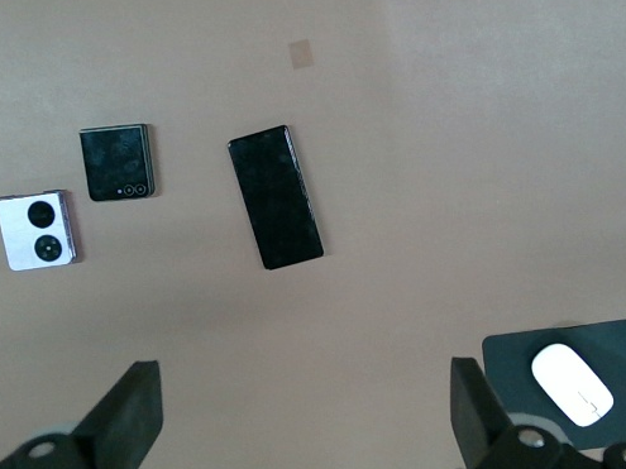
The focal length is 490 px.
1. How far is the white mouse seen at <572, 383> from the long black slab seen at <275, 196>?
16.3 in.
2. the long black slab seen at <275, 196> vs the white mouse seen at <572, 383>, which is bigger irl
The long black slab.
3. Quick check: the small folded black phone seen at <116, 162> wider than 2 in?
Yes.
4. the long black slab seen at <275, 196> how wide
2.8 in.
